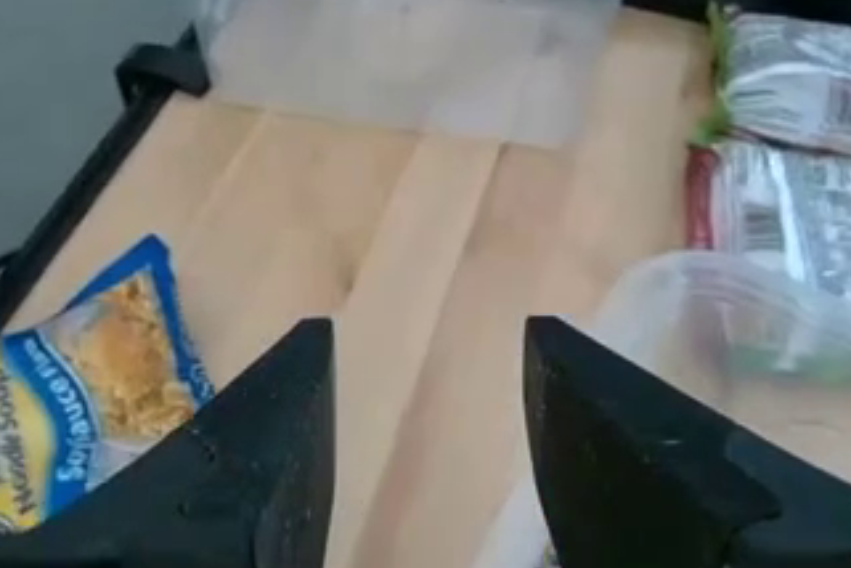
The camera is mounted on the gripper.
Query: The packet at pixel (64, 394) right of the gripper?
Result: nope
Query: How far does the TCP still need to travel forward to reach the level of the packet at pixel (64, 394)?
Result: That'd be 8.0 in.
